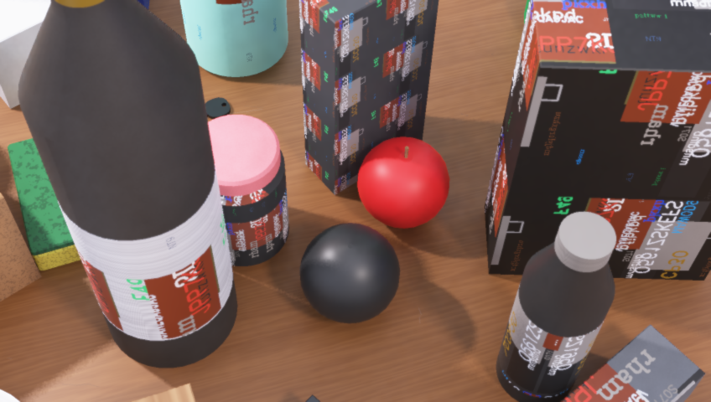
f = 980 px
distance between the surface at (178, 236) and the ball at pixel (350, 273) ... 0.13 meters
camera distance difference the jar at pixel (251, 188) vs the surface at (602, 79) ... 0.09 meters
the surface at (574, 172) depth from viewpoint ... 0.59 meters
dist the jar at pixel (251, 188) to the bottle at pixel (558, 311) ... 0.21 meters
